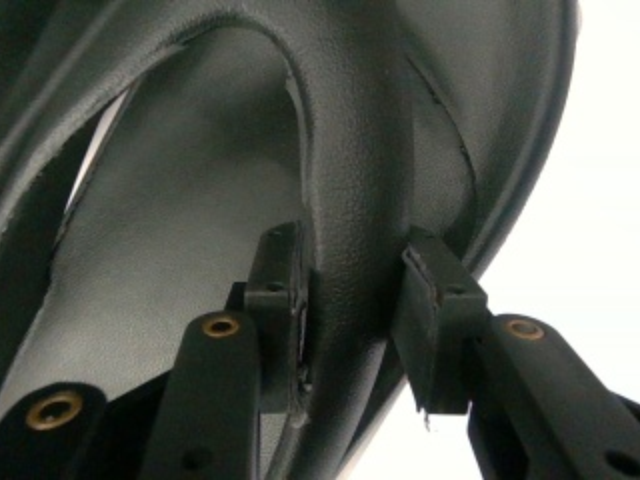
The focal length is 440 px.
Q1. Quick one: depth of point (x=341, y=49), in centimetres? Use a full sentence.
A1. Point (x=341, y=49) is at a depth of 8.7cm.

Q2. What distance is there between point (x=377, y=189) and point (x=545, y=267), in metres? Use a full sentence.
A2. distance from point (x=377, y=189) to point (x=545, y=267) is roughly 0.249m

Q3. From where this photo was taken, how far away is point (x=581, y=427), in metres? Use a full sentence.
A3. In this image, the depth of point (x=581, y=427) is roughly 0.054m.

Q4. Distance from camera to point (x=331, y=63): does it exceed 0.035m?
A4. Yes

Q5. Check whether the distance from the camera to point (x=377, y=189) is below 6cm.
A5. No

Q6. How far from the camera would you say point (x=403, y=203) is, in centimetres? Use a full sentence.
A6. Point (x=403, y=203) is at a depth of 9.3cm.

